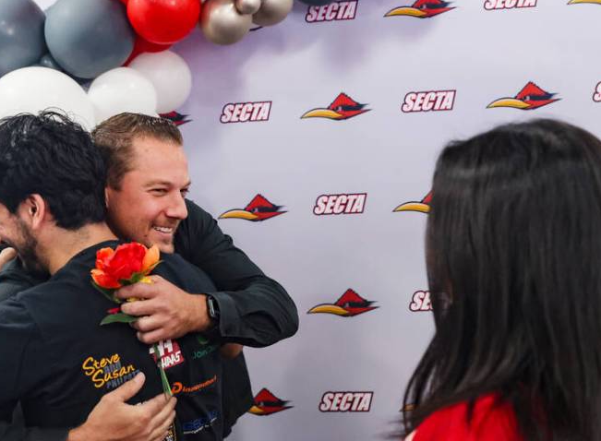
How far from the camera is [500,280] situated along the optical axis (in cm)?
81

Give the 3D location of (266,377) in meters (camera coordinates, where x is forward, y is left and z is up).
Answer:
(2.84, 0.13, -0.58)

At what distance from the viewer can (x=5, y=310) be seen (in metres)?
1.30

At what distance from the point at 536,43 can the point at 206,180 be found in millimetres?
1274

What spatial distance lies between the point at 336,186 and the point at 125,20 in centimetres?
93

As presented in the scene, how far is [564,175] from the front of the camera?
2.70 feet

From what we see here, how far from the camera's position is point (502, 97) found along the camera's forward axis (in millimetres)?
2708

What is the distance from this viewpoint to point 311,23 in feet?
9.24

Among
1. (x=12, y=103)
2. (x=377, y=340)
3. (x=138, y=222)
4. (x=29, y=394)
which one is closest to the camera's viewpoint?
(x=29, y=394)

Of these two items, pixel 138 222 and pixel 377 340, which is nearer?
pixel 138 222

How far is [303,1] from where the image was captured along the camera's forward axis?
108 inches

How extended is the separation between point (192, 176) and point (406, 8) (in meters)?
0.99

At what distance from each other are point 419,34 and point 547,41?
0.44m

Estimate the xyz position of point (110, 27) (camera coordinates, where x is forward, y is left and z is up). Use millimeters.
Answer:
(2460, 606, 616)

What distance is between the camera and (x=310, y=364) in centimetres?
281

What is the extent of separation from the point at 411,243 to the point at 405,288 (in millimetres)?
162

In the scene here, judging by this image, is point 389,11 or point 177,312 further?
point 389,11

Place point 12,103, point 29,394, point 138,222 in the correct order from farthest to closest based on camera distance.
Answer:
point 12,103
point 138,222
point 29,394

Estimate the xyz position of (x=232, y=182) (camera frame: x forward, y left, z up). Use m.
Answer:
(2.89, 0.26, 0.14)

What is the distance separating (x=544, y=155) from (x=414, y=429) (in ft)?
1.06

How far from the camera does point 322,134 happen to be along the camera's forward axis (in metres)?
2.82

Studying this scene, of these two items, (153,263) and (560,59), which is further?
(560,59)

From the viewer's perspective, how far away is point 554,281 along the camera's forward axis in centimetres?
80
